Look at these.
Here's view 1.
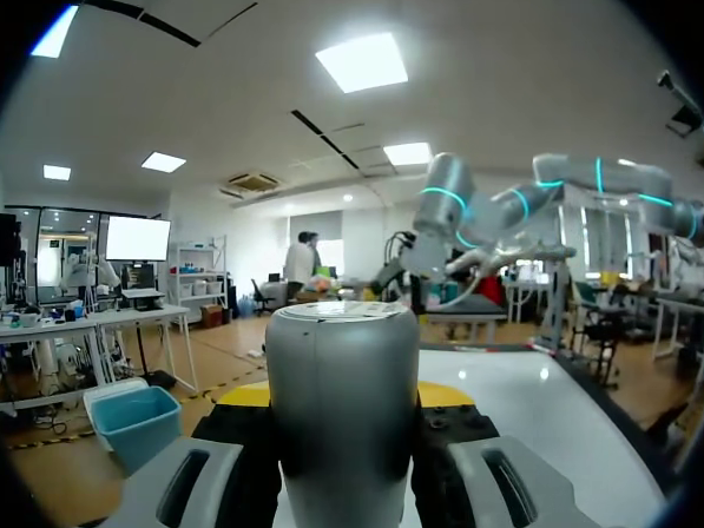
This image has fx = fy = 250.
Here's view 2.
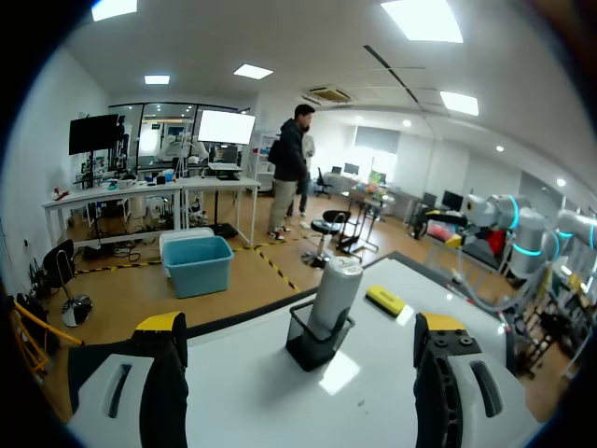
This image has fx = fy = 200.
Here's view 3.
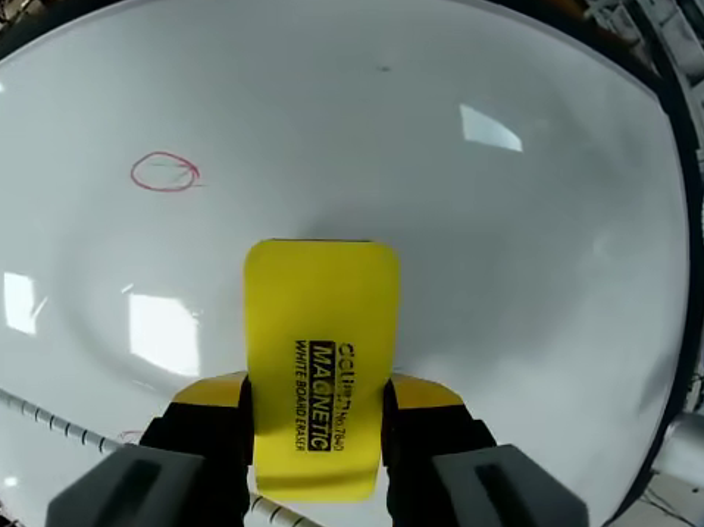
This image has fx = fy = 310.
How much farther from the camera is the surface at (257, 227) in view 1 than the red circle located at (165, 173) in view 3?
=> 17.7 feet
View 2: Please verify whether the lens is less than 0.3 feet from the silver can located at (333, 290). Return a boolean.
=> False
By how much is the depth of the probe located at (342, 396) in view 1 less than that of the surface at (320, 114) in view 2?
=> 15.6 feet
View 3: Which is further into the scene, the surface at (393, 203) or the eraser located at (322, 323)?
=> The surface at (393, 203)
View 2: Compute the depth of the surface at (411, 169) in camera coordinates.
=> Approximately 13.7 feet
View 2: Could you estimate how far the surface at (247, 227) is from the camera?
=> Approximately 9.0 feet
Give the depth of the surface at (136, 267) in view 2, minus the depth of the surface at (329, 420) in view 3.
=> 4.2 feet
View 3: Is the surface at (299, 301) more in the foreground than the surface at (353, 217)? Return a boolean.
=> True
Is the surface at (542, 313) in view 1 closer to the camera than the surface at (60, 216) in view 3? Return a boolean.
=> False
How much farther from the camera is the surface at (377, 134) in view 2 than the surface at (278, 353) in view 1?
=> 15.1 feet
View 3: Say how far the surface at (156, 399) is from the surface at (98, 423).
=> Approximately 0.2 feet
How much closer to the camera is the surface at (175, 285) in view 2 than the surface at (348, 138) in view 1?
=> 5.4 feet
